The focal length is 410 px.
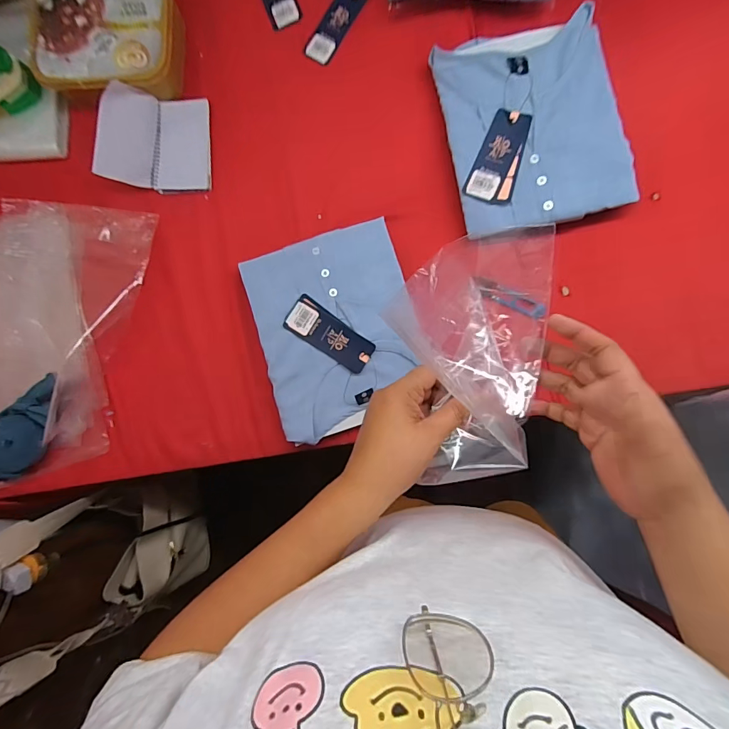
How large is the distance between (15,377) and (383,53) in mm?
720

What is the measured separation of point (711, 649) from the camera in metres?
0.311

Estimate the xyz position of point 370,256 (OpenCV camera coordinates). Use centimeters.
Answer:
(0.5, -14.6, 54.7)

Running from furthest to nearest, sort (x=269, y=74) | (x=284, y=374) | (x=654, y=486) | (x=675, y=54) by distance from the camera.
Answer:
(x=675, y=54) → (x=269, y=74) → (x=284, y=374) → (x=654, y=486)

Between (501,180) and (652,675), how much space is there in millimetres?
504

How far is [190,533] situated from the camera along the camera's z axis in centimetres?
82.2

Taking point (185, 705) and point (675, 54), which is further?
point (675, 54)

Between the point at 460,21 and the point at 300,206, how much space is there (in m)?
0.341

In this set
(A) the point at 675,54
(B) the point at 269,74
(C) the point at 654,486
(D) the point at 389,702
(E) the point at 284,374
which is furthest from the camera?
(A) the point at 675,54

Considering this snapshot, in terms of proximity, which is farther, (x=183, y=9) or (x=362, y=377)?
(x=183, y=9)

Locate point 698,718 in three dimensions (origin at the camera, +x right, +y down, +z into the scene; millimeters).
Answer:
(148, 157, 196)

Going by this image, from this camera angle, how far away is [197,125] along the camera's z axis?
0.590 metres

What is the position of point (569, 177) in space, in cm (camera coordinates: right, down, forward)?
(25.2, -23.4, 52.1)

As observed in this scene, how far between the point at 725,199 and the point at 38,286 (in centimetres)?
125.6

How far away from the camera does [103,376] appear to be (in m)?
0.575

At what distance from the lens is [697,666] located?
0.749 ft

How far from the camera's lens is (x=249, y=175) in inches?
23.33

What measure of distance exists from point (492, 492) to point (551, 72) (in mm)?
1041

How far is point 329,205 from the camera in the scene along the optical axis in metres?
0.594

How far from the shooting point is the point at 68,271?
1.925 feet

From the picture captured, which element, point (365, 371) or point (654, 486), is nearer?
point (654, 486)

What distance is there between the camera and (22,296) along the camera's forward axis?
586 millimetres

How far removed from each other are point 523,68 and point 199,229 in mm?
487
